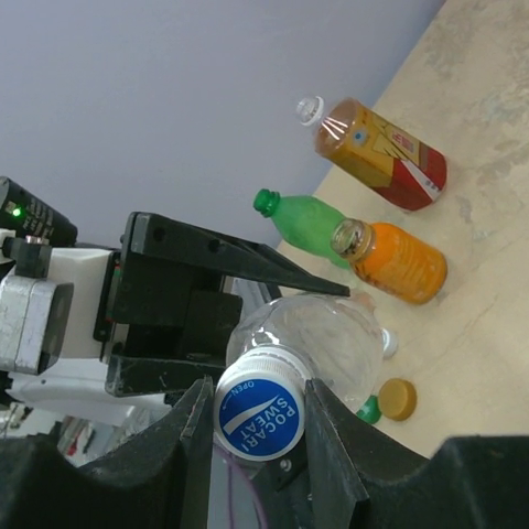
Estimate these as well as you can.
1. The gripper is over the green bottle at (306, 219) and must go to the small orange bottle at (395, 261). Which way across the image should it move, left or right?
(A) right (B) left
(A)
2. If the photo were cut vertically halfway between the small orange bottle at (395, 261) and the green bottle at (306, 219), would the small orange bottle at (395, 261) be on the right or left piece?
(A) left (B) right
(B)
